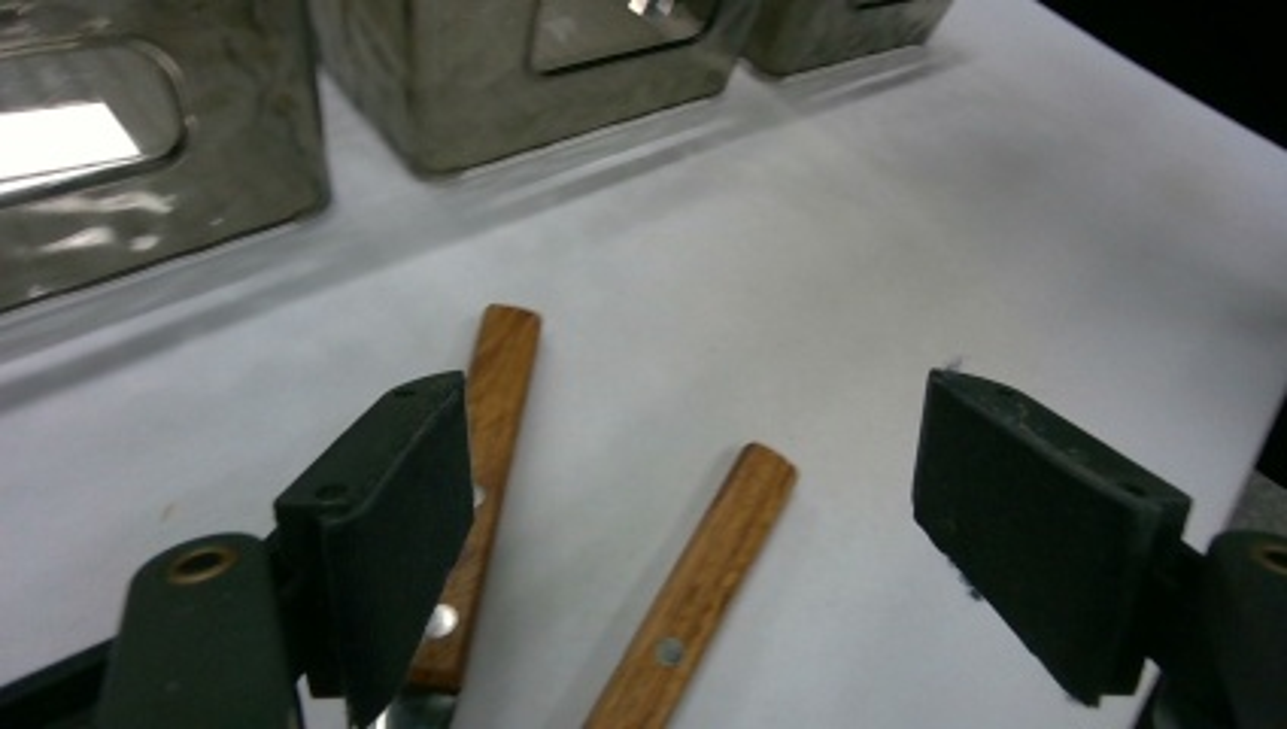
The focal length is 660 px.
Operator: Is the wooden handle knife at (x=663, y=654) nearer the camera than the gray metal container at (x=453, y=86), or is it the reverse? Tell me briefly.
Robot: The wooden handle knife.
